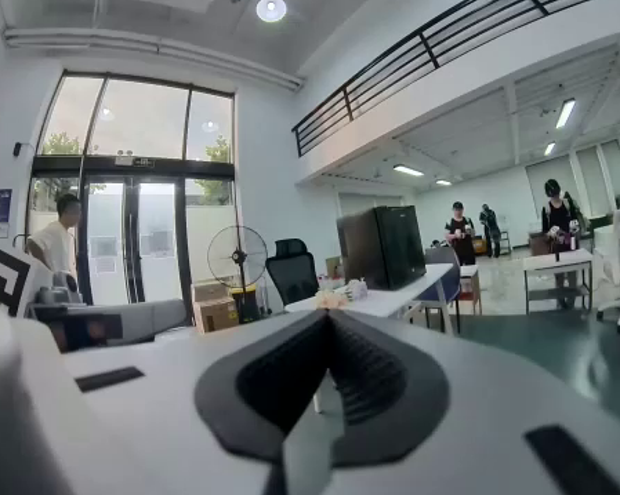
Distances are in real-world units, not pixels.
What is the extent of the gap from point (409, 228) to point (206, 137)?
393.1cm

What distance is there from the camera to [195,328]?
10.082 feet

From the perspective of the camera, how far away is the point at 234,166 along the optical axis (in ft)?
12.02

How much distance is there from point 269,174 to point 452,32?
379.8 cm

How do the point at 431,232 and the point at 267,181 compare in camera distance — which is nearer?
the point at 267,181

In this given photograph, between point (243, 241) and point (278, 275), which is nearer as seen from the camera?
point (278, 275)

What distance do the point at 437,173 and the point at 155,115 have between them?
6.52m

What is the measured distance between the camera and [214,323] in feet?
8.66

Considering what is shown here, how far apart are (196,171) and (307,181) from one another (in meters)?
2.13

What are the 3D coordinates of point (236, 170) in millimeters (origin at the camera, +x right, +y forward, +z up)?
(-1389, 3620, 1395)

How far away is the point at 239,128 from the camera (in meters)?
3.56

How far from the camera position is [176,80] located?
9.675ft

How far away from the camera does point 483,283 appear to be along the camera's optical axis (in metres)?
3.32

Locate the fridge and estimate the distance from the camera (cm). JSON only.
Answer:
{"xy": [383, 247], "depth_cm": 111.3}

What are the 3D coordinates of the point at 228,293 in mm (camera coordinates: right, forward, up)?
(-1233, 3142, -710)

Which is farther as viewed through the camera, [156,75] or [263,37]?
[263,37]

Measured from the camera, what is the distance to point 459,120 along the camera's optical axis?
2.38m

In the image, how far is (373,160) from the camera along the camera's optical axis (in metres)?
3.93
